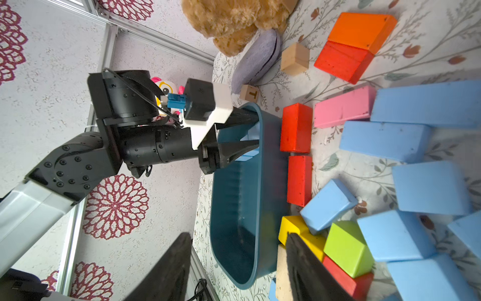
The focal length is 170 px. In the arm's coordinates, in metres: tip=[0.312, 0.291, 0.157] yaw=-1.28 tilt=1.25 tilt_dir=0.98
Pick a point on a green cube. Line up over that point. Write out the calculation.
Green cube: pixel (346, 249)
Spot straight below the gripper: (358, 234)
Gap right in the picture ~ -0.012 m
Gap up in the picture ~ -0.012 m
Picture right, in the arm's axes = (cos(yaw), sin(yaw)) = (cos(-1.28), sin(-1.28)) = (0.287, -0.958)
Picture up, in the arm's axes = (-sin(yaw), cos(yaw)) = (0.958, 0.287)
Move = gap right * picture right + gap up * picture up = -0.012 * (0.287, -0.958) + (-0.012) * (0.958, 0.287) = (-0.015, 0.008) m
New position = tip + move = (0.312, 0.291) + (-0.015, 0.008) = (0.297, 0.299) m
Distance to move = sqrt((-0.015)**2 + 0.008**2) = 0.017 m
Lined up to begin with (within 0.02 m)? 0.017 < 0.02, so yes
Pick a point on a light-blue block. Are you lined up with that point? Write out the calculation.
Light-blue block: pixel (396, 141)
Spot straight below the gripper: (358, 234)
Gap right in the picture ~ 0.040 m
Gap up in the picture ~ 0.070 m
Picture right, in the arm's axes = (cos(yaw), sin(yaw)) = (cos(-1.28), sin(-1.28)) = (0.287, -0.958)
Picture up, in the arm's axes = (-sin(yaw), cos(yaw)) = (0.958, 0.287)
Move = gap right * picture right + gap up * picture up = 0.040 * (0.287, -0.958) + 0.070 * (0.958, 0.287) = (0.079, -0.018) m
New position = tip + move = (0.312, 0.291) + (0.079, -0.018) = (0.391, 0.273) m
Distance to move = sqrt(0.079**2 + (-0.018)**2) = 0.081 m
Lined up (within 0.02 m)? 0.081 >= 0.02, so no
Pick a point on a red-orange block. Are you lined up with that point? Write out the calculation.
Red-orange block: pixel (296, 129)
Spot straight below the gripper: (358, 234)
Gap right in the picture ~ -0.047 m
Gap up in the picture ~ 0.113 m
Picture right, in the arm's axes = (cos(yaw), sin(yaw)) = (cos(-1.28), sin(-1.28)) = (0.287, -0.958)
Picture up, in the arm's axes = (-sin(yaw), cos(yaw)) = (0.958, 0.287)
Move = gap right * picture right + gap up * picture up = -0.047 * (0.287, -0.958) + 0.113 * (0.958, 0.287) = (0.095, 0.077) m
New position = tip + move = (0.312, 0.291) + (0.095, 0.077) = (0.407, 0.368) m
Distance to move = sqrt(0.095**2 + 0.077**2) = 0.122 m
Lined up (within 0.02 m)? 0.122 >= 0.02, so no
